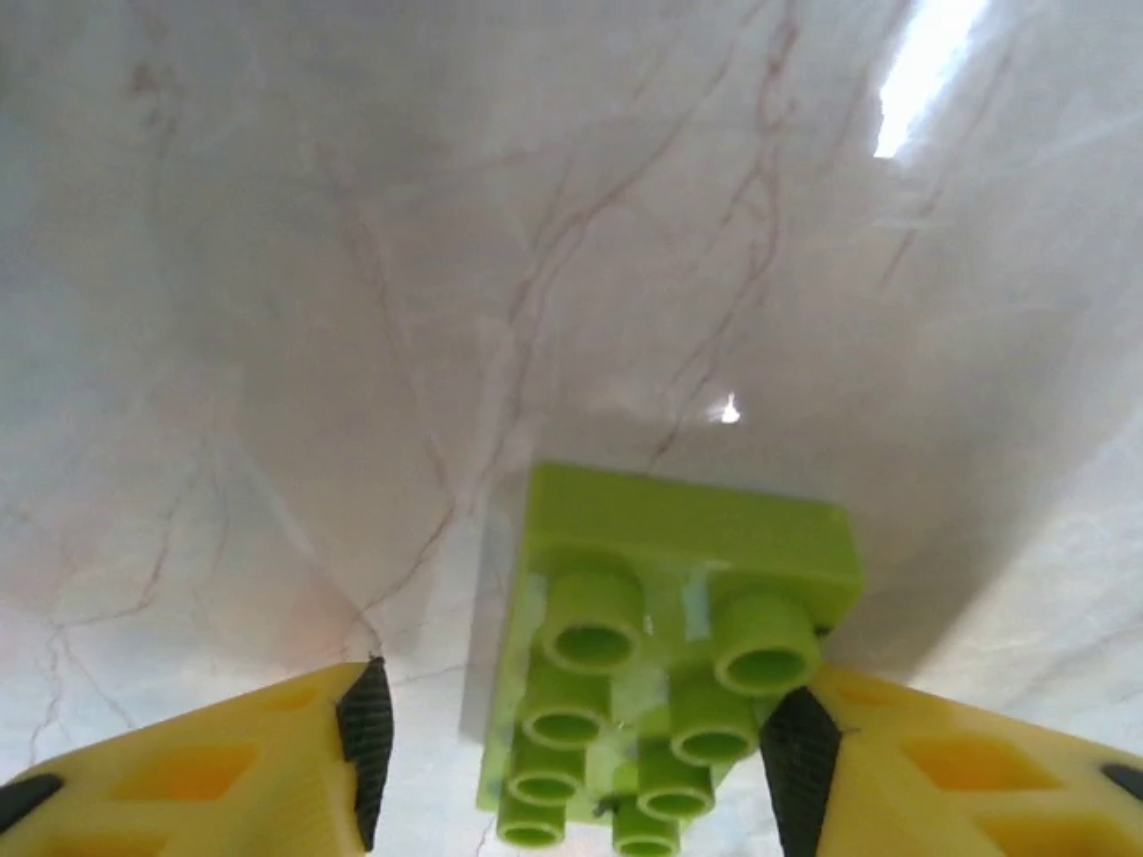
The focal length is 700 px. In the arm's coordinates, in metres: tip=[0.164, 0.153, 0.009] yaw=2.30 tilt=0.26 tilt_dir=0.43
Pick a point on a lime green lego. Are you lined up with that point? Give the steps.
Lime green lego: at (668, 686)
Spot straight below the gripper: (574, 695)
Offset right in the image ≈ 0.010 m
Offset up in the image ≈ 0.018 m
Image right, in the arm's axes = (cos(yaw), sin(yaw)) = (cos(2.30), sin(2.30)) = (-0.666, 0.746)
Image up, in the arm's axes = (-sin(yaw), cos(yaw)) = (-0.746, -0.666)
Move = offset right · image right + offset up · image up = 0.010 · (-0.666, 0.746) + 0.018 · (-0.746, -0.666) = (-0.020, -0.005) m
Goal = tip + move = (0.164, 0.153) + (-0.020, -0.005) = (0.144, 0.148) m
Length of the move = √((-0.020)² + (-0.005)²) = 0.021 m
Lined up (within 0.02 m)? 0.021 ≥ 0.02, so no
